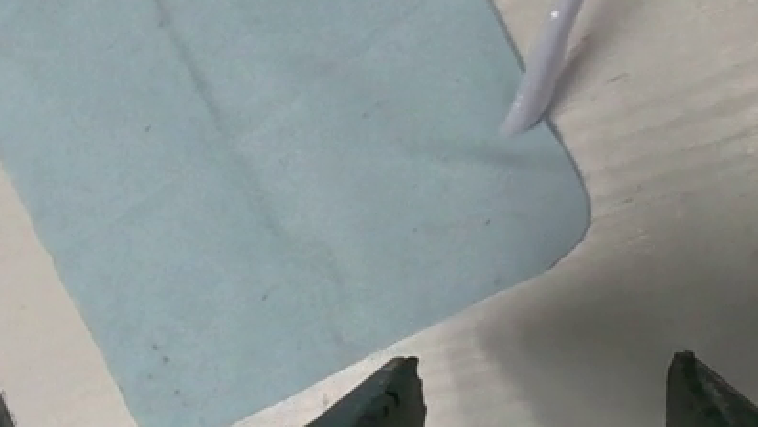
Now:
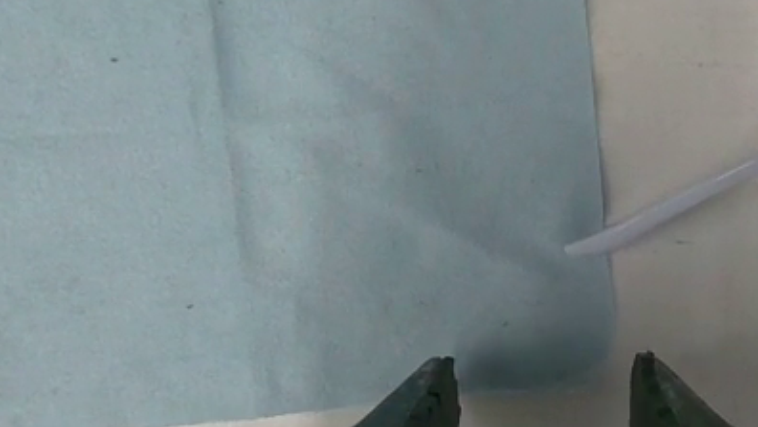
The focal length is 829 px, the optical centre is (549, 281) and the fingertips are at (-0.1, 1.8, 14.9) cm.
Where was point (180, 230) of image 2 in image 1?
[235, 239]
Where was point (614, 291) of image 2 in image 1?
[570, 154]
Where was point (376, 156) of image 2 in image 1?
[333, 117]
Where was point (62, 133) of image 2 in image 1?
[144, 198]
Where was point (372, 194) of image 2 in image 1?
[342, 151]
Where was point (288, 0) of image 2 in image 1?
[226, 21]
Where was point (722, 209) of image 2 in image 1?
[639, 25]
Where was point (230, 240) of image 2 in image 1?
[267, 233]
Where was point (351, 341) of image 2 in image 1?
[377, 284]
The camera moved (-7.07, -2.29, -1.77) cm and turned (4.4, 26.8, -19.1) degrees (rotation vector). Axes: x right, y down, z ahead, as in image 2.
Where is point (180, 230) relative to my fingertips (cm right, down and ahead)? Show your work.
Match in image 1: (235, 239)
Lens distortion: small
Without the rotation = (235, 239) rotated by (-4.4, -26.8, 19.1) degrees = (-305, 82)
Parallax in x = -305 - 180 = -485 px
Pixels from centre = -305 - 549 = -854 px
Depth = (focal length * move right - pixels from centre * move ahead) / parallax = (829 * (-7.07) - (-854) * (-1.77)) / (-485) = (-5861.03 - 1511.58) / (-485) = -7372.61 / (-485) = 15.2 cm
Right of the camera = (x - centre x) * depth / focal length = (180 - 549) * 15.2 / 829 = -6.8 cm
Down from the camera = (y - centre y) * depth / focal length = (230 - 281) * 15.2 / 829 = -0.9 cm
From the fingertips = (right, down, depth) - fingertips = (-6.8, -0.9, 15.2) - (-0.1, 1.8, 14.9) = (-6.7, -2.7, 0.3) cm
Would the fingertips close on that exact spot? no
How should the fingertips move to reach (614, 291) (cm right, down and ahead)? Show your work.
Match in image 1: (570, 154)
Lens distortion: small
Without the rotation = (570, 154) rotated by (-4.4, -26.8, 19.1) degrees = (201, 156)
Parallax in x = 201 - 614 = -413 px
Pixels from centre = 201 - 549 = -348 px
Depth = (focal length * move right - pixels from centre * move ahead) / parallax = (829 * (-7.07) - (-348) * (-1.77)) / (-413) = (-5861.03 - 615.96) / (-413) = -6476.99 / (-413) = 15.7 cm
Right of the camera = (x - centre x) * depth / focal length = (614 - 549) * 15.7 / 829 = 1.2 cm
Down from the camera = (y - centre y) * depth / focal length = (291 - 281) * 15.7 / 829 = 0.2 cm
From the fingertips = (right, down, depth) - fingertips = (1.2, 0.2, 15.7) - (-0.1, 1.8, 14.9) = (1.3, -1.6, 0.8) cm
Would the fingertips close on that exact spot? no
